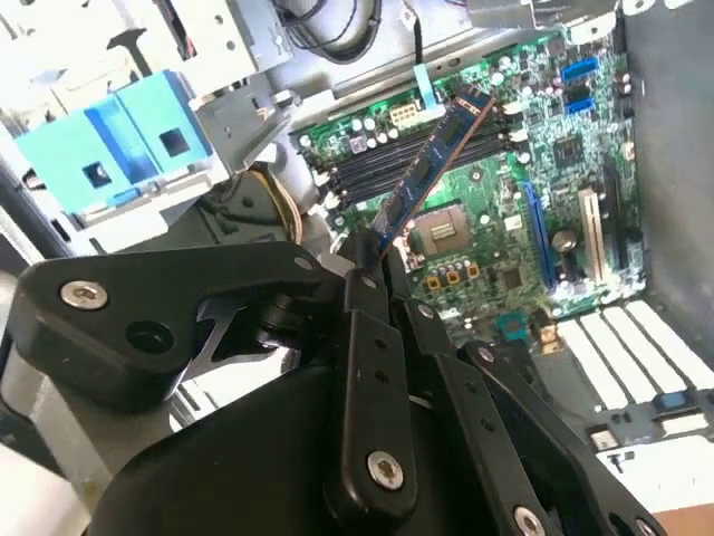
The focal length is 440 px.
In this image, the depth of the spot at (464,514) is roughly 7 cm.
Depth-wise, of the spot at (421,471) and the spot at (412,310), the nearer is the spot at (421,471).
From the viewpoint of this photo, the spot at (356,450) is 6 cm away.
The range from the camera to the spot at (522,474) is 7 cm.
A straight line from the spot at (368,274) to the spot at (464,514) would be 7 cm long.
